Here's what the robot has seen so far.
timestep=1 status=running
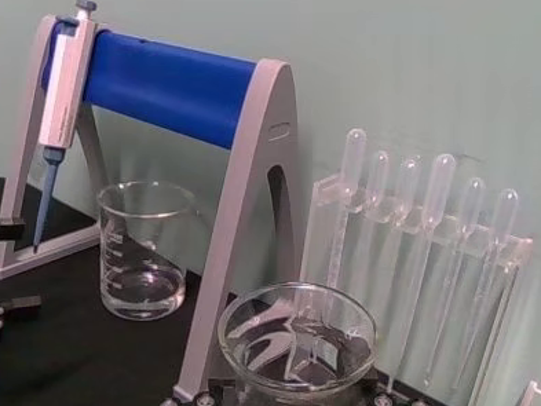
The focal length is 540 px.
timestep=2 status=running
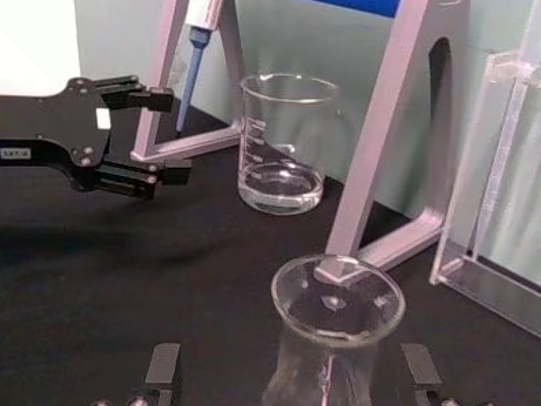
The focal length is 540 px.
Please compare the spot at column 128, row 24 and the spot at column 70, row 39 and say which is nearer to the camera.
The spot at column 128, row 24, I think.
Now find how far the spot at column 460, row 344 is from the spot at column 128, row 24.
Straight line: 719 mm.
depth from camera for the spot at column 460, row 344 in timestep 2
Its depth is about 383 mm.
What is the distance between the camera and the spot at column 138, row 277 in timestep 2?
About 421 mm.
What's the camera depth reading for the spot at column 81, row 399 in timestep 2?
About 317 mm.
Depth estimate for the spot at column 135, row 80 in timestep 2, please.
Looks like 404 mm.
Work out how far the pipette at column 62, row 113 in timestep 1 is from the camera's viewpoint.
490 mm or so.
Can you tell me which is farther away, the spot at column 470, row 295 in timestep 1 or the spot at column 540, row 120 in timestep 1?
The spot at column 470, row 295 in timestep 1, it's more distant.
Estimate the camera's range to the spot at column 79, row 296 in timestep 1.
That's 561 mm.
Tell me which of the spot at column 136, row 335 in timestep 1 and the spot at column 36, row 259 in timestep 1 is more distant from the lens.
The spot at column 36, row 259 in timestep 1 is farther.
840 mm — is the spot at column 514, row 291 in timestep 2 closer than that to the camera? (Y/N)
Y.
